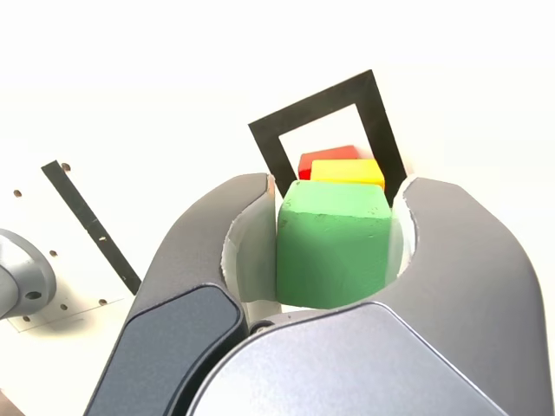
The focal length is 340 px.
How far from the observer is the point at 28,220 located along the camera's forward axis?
0.327 meters

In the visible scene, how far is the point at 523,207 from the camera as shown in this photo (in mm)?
259

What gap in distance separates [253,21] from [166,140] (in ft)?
0.369

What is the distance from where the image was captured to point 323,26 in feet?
0.744

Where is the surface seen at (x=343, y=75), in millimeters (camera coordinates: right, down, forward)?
(48, -93, 237)

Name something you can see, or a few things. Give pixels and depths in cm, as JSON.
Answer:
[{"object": "green cube", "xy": [335, 251], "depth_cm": 10.9}]

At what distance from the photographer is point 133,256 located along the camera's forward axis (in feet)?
1.074

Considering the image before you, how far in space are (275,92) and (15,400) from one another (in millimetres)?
536

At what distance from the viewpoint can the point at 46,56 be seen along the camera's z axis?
0.261 metres

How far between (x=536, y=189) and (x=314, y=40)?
19.8cm

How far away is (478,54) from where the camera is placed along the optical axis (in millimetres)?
221

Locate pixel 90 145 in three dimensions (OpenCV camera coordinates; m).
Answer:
(-0.156, -0.054, 0.285)

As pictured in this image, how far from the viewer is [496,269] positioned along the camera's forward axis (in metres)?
0.067

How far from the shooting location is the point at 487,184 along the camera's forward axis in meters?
0.255

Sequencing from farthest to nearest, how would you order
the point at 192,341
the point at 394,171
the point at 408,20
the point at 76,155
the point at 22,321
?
the point at 22,321 > the point at 76,155 > the point at 394,171 > the point at 408,20 > the point at 192,341

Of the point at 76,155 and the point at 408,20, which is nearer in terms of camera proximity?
the point at 408,20

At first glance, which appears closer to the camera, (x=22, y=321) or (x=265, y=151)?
(x=265, y=151)

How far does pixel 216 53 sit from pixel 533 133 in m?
0.232
